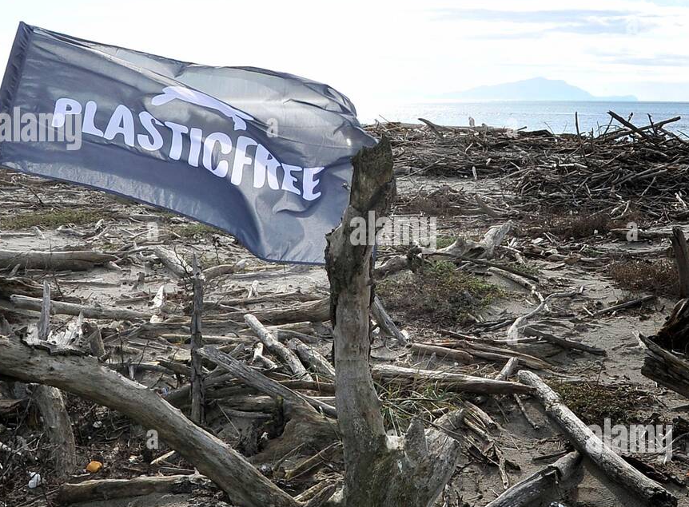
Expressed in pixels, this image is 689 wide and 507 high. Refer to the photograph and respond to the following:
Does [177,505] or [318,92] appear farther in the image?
[318,92]

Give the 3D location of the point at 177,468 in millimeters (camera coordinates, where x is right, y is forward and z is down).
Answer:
(-1103, 5346, 1428)

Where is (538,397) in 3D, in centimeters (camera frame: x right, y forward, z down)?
(154, 624, 114)

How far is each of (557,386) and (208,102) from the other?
3.64 metres

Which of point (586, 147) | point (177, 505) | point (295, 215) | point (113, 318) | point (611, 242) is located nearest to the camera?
point (177, 505)

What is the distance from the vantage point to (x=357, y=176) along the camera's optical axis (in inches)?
140

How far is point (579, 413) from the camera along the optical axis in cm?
605

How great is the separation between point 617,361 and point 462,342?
4.62ft

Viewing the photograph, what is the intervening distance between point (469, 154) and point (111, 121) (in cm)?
1328

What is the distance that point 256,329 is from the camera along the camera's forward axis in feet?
23.3

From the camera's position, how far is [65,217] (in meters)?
12.8

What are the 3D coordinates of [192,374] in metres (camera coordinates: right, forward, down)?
(-1.09, 5.80, 0.87)

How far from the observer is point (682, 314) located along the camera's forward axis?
6.96m

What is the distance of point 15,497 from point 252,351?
2309mm

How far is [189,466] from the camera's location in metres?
5.36

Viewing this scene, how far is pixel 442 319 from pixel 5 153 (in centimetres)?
428

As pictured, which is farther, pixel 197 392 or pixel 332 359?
pixel 332 359

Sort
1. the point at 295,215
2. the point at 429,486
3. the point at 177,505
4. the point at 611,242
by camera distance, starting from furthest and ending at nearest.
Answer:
the point at 611,242
the point at 295,215
the point at 177,505
the point at 429,486

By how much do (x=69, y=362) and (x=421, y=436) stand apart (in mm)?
1823

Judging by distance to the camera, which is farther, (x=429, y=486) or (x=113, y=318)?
(x=113, y=318)

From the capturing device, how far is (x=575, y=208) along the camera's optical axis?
1317 centimetres

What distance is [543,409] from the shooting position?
613 centimetres

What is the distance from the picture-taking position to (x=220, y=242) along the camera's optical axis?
37.6 ft
